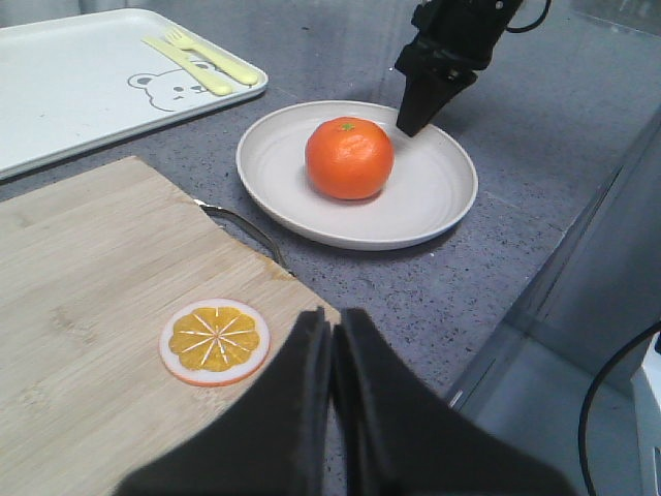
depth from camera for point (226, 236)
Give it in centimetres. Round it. 34 cm.
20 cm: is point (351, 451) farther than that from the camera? No.
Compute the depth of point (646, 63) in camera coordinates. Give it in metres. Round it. 0.77 m.
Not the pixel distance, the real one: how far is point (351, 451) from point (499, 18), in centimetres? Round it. 38 cm.
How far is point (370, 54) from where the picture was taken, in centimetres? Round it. 68 cm.
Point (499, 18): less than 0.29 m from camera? No.
